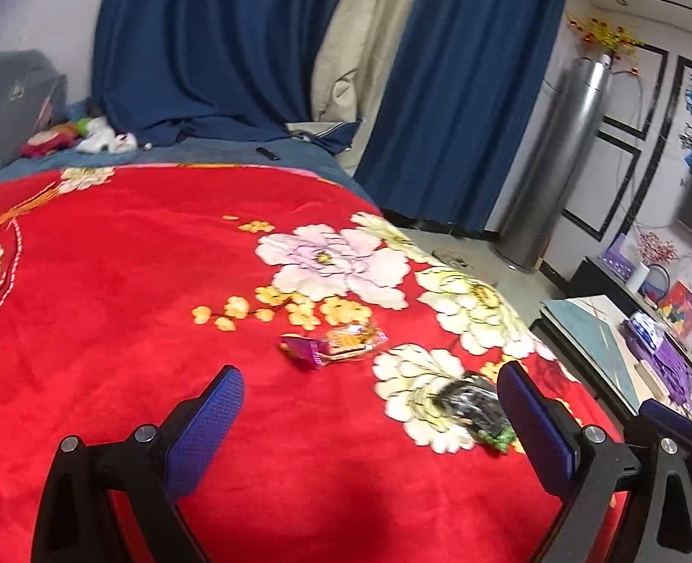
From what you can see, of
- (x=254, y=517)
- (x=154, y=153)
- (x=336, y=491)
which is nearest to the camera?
(x=254, y=517)

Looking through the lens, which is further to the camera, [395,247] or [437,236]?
[437,236]

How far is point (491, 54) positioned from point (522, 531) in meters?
2.16

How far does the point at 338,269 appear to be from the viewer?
333 millimetres

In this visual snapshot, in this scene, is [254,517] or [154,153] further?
[154,153]

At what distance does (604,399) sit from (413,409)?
72.8 centimetres

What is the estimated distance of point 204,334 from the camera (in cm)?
20.3

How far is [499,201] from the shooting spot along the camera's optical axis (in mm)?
2175

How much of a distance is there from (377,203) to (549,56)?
1.69 m

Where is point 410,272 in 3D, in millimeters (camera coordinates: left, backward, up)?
(-74, -353, 10)

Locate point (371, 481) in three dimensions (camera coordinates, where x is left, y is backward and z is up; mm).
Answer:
(-13, -153, -115)

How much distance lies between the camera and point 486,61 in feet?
4.68

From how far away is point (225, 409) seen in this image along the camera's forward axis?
0.322 ft

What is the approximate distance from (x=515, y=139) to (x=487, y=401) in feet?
7.13

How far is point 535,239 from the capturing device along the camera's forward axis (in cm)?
201.3

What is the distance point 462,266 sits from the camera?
50.23 inches

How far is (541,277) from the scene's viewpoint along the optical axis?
217.6cm

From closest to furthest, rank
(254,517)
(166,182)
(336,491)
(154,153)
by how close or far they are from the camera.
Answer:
(254,517) → (336,491) → (166,182) → (154,153)

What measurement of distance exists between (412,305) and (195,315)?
0.21 metres

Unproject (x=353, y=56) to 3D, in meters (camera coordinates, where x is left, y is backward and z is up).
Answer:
(-0.016, -1.199, 1.067)

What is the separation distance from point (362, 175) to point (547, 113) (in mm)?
1583

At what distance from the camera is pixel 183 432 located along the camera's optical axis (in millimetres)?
71

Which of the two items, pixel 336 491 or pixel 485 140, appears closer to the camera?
pixel 336 491
